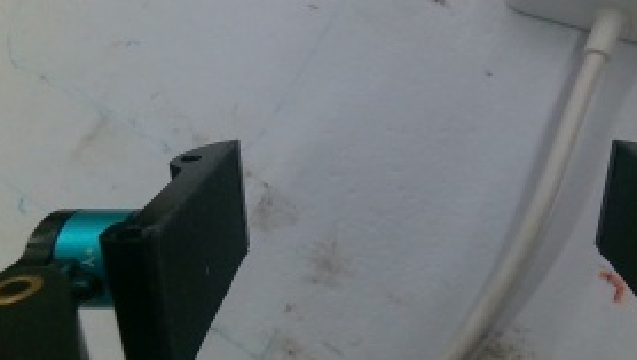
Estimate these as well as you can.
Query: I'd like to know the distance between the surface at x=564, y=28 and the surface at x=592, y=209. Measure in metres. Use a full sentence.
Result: The Euclidean distance from the surface at x=564, y=28 to the surface at x=592, y=209 measures 0.075 metres.
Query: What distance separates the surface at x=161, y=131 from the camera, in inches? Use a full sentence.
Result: The surface at x=161, y=131 sits 9.4 inches from the camera.
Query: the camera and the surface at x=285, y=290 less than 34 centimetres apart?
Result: Yes
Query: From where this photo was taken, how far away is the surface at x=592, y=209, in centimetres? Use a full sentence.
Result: The z-distance from the camera to the surface at x=592, y=209 is 17.2 centimetres.
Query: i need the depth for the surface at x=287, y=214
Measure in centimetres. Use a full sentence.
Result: The estimated depth of the surface at x=287, y=214 from the camera is 20.9 centimetres.
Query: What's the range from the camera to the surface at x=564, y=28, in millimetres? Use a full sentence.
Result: The camera sees the surface at x=564, y=28 at a depth of 191 millimetres.
